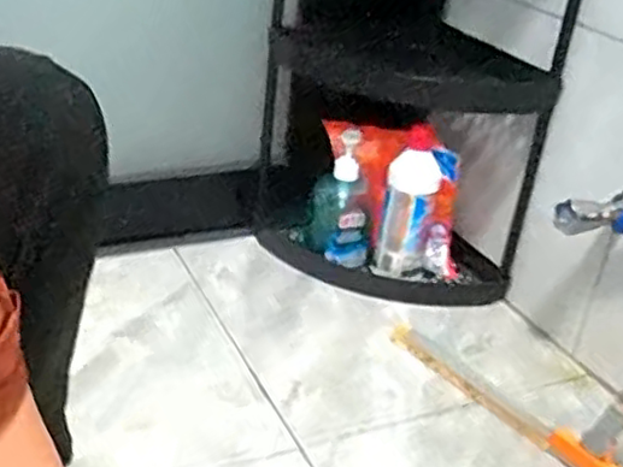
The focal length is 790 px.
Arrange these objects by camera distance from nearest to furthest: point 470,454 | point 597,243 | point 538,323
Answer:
point 470,454 → point 597,243 → point 538,323

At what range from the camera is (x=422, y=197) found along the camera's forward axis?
3.186 feet

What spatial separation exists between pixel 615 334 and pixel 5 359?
73.0 centimetres

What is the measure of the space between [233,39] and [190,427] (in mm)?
504

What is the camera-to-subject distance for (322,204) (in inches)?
40.83

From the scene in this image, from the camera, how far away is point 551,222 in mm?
952

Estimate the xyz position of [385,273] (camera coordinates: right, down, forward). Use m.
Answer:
(0.092, 0.052, 1.022)

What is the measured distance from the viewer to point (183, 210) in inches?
43.01

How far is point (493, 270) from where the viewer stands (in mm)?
1048

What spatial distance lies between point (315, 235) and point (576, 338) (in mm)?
342

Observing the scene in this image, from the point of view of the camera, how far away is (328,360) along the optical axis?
89.0 centimetres

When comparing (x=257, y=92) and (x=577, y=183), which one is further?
(x=257, y=92)

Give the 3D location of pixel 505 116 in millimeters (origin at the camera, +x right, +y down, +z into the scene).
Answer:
(239, -145, 1011)

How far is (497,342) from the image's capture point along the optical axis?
0.956 metres

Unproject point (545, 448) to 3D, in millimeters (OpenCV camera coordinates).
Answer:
(229, 213, 798)

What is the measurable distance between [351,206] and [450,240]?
5.44 inches

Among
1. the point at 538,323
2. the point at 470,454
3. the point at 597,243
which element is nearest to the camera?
the point at 470,454

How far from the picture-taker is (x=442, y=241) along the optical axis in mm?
1061

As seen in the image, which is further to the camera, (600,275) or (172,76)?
(172,76)

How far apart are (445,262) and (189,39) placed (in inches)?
17.59

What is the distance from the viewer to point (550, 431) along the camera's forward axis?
0.803m

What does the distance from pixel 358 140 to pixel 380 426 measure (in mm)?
382

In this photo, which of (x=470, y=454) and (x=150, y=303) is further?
(x=150, y=303)
